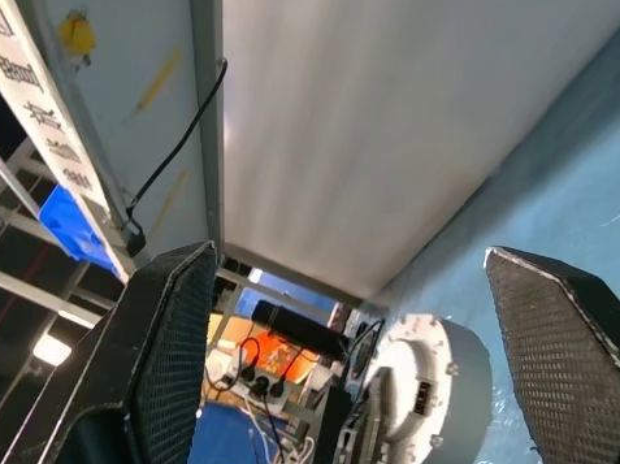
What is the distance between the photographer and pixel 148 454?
66 millimetres

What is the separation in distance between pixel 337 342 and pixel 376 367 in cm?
89.5

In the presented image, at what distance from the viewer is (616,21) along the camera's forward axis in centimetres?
49.5

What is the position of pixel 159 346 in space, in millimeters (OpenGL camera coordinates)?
(-20, -15, -69)

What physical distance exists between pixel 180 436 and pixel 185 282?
0.075ft

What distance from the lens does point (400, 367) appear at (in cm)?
27.4

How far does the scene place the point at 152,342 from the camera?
69 mm

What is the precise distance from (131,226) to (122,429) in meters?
0.507

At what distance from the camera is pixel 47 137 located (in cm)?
37.5

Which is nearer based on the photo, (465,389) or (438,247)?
(465,389)

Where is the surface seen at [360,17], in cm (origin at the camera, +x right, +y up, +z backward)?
(5.8, 24.8, -58.2)

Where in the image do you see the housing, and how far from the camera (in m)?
[433, 395], 0.262 m

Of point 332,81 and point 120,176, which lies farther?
point 332,81

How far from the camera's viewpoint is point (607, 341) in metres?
0.069

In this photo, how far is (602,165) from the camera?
16.30 inches

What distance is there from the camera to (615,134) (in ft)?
1.360

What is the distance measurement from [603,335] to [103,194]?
437mm

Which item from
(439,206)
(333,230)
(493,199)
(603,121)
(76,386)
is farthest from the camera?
(333,230)
